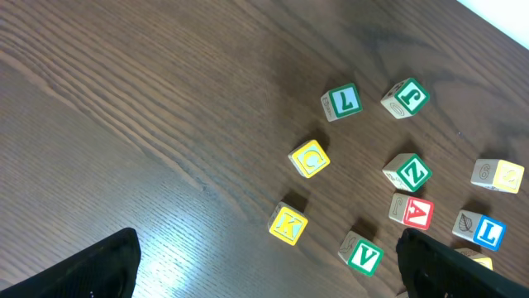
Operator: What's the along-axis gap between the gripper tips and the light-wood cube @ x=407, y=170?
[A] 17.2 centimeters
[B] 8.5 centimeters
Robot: A
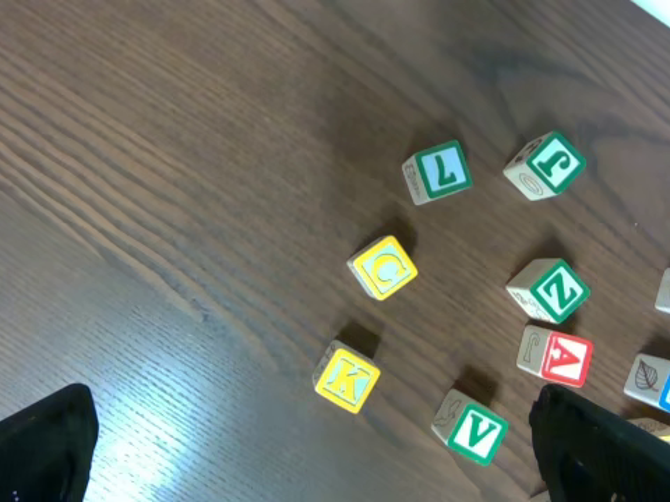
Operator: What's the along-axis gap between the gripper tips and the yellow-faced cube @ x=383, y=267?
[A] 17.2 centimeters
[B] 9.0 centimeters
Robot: A
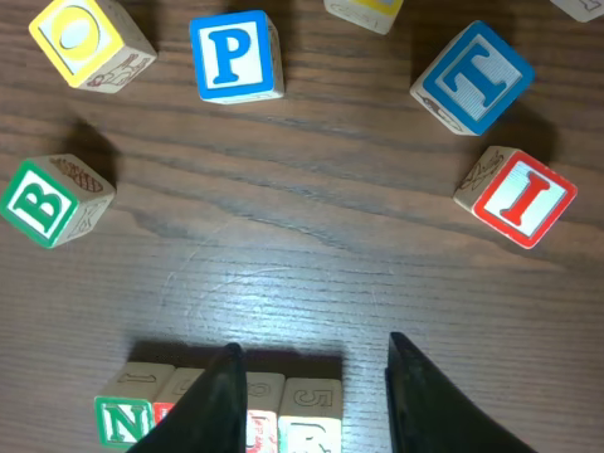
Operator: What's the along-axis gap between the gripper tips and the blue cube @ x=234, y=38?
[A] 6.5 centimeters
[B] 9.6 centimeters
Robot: B
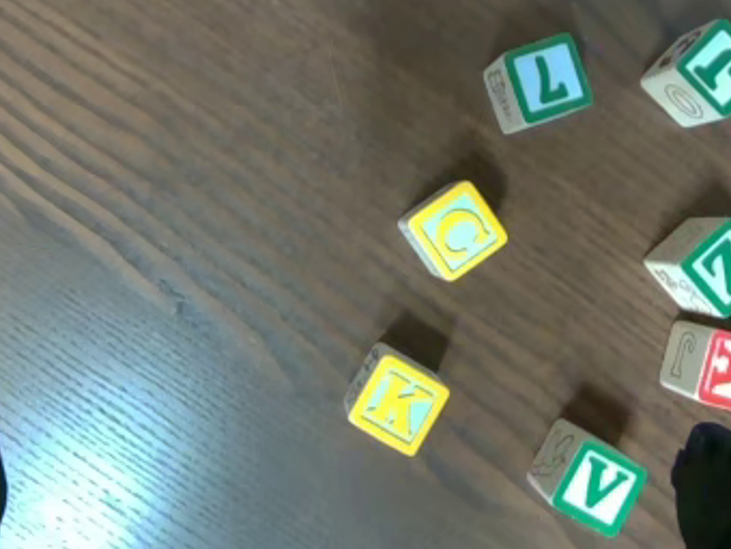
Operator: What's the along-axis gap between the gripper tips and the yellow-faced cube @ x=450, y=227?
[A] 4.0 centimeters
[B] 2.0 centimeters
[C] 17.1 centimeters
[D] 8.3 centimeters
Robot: C
